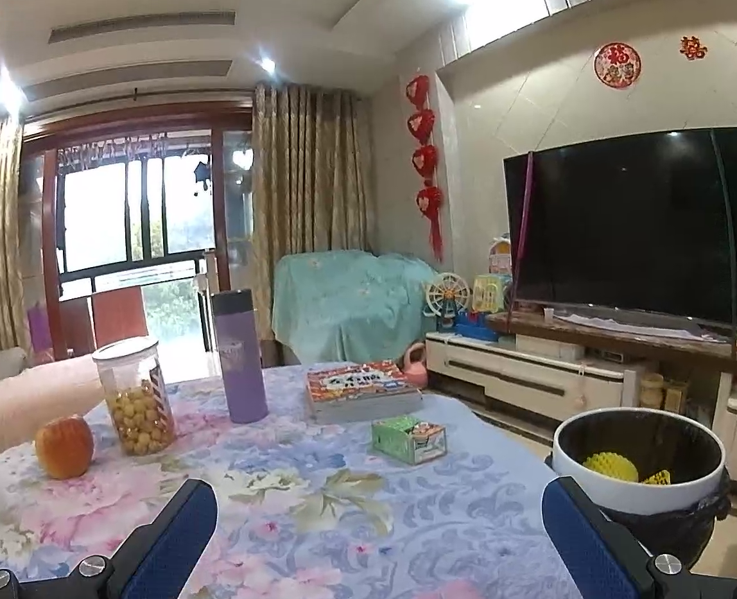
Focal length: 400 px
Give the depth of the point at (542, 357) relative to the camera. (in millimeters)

around 1433 millimeters

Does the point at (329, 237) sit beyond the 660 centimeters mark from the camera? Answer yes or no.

no

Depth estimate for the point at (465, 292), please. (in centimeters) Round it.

around 204 centimeters

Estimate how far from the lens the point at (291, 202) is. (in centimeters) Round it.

around 302 centimeters

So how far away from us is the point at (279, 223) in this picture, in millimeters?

around 3003 millimeters

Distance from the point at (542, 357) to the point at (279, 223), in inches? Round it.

around 87 inches

